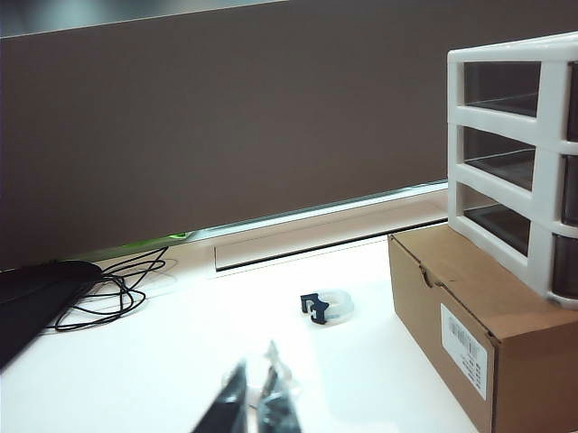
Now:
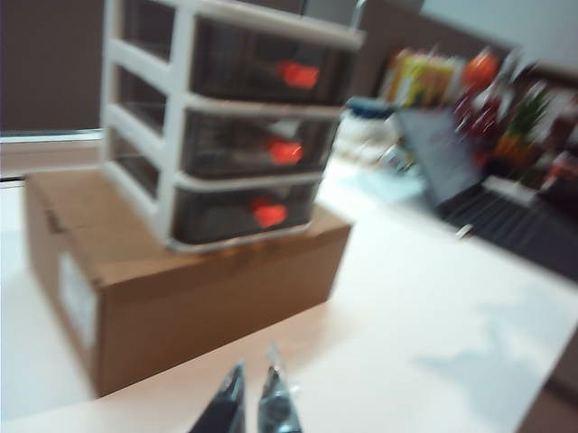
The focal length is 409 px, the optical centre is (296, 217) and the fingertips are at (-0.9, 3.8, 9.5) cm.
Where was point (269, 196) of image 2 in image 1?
out of view
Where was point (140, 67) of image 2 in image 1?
[495, 125]
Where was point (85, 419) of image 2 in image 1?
out of view
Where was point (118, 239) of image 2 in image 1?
[494, 291]
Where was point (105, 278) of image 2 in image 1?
[496, 330]
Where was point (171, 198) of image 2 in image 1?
[549, 249]
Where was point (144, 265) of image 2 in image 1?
[531, 319]
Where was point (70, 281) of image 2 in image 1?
[453, 332]
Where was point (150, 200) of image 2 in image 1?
[516, 251]
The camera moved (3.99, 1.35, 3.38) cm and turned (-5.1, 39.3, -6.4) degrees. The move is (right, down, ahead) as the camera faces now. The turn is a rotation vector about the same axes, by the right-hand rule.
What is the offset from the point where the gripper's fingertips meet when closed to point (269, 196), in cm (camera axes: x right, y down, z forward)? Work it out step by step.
Match in image 1: out of view, so can't triangulate
Depth ≈ 32.4 cm
Right of the camera = (x - centre x) × depth / focal length = (269 - 296) × 32.4 / 409 = -2.1 cm
Down from the camera = (y - centre y) × depth / focal length = (196 - 217) × 32.4 / 409 = -1.7 cm
From the fingertips = (right, down, depth) - fingertips = (-2.1, -1.7, 32.4) - (-0.9, 3.8, 9.5) = (-1.2, -5.5, 22.9) cm
Would the fingertips close on that exact spot? no
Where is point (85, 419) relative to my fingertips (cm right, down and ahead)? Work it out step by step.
Match in image 1: out of view, so can't triangulate
Depth ≈ 26.1 cm
Right of the camera = (x - centre x) × depth / focal length = (85 - 296) × 26.1 / 409 = -13.5 cm
Down from the camera = (y - centre y) × depth / focal length = (419 - 217) × 26.1 / 409 = 12.9 cm
From the fingertips = (right, down, depth) - fingertips = (-13.5, 12.9, 26.1) - (-0.9, 3.8, 9.5) = (-12.6, 9.1, 16.6) cm
Would the fingertips close on that exact spot? no
